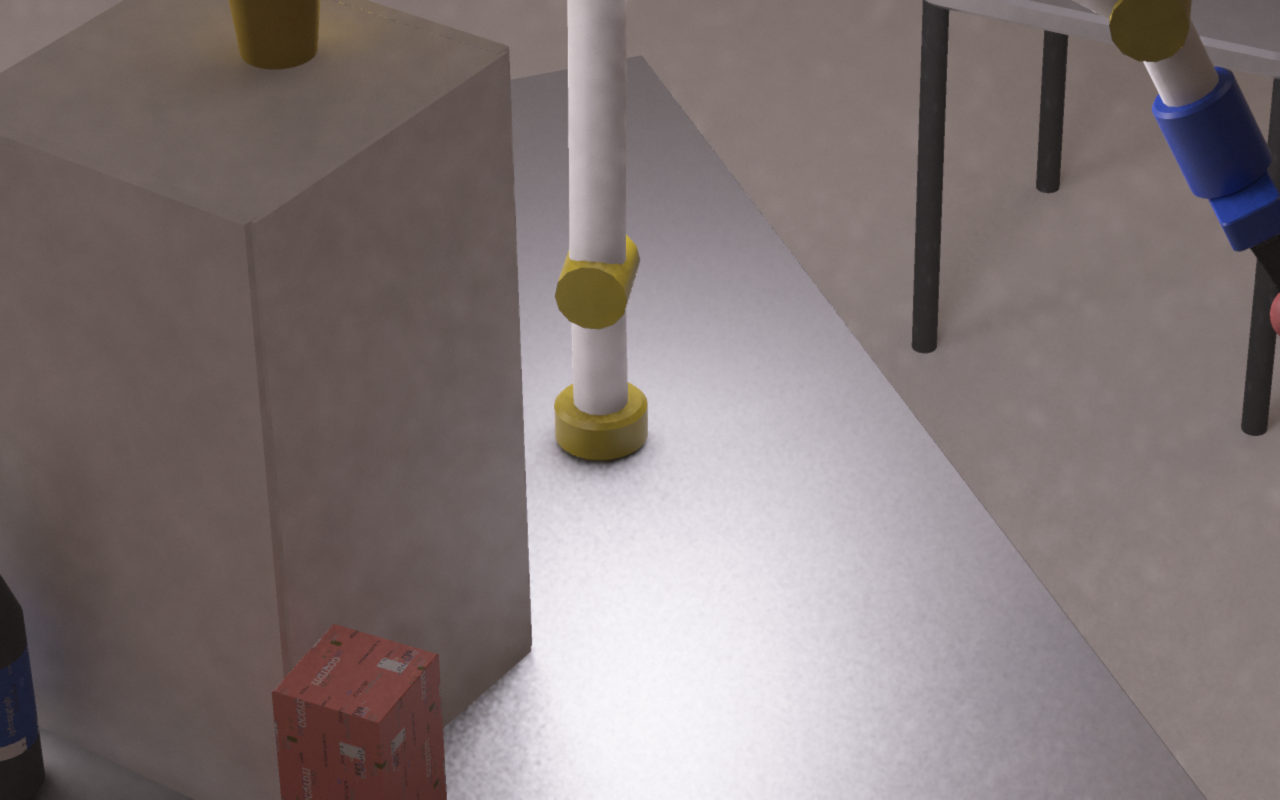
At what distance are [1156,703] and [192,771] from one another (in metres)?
1.33

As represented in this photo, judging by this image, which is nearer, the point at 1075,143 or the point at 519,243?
the point at 519,243

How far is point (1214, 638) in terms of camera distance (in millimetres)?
3605

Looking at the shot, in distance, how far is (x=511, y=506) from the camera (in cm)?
251.9

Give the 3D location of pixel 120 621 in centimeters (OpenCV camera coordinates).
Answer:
(-34.4, 14.7, 242.7)

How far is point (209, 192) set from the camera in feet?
7.20

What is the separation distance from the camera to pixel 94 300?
2.28 meters

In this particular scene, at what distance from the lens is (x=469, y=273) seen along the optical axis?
2.38 m

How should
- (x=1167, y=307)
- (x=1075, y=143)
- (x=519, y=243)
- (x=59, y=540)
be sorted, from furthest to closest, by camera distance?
(x=1075, y=143) > (x=1167, y=307) > (x=519, y=243) > (x=59, y=540)

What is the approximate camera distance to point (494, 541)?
251.5cm

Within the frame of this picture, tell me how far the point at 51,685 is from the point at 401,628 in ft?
0.84

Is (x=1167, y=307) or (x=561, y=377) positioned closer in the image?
(x=561, y=377)

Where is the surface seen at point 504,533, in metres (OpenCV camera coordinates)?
(-0.093, 0.092, 2.523)

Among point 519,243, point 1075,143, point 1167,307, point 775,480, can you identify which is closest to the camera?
point 775,480

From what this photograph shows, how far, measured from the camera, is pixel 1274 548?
12.228 ft

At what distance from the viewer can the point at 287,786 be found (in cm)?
229.2

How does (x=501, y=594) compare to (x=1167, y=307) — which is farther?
(x=1167, y=307)

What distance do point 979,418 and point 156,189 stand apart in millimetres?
1856

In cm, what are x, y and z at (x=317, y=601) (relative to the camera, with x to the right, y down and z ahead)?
(-20.7, 12.9, 235.1)

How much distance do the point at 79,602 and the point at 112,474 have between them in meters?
0.13

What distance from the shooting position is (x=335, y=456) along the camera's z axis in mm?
2316

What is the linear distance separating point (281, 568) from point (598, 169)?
49.3cm

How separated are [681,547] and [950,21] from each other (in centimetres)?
208.8
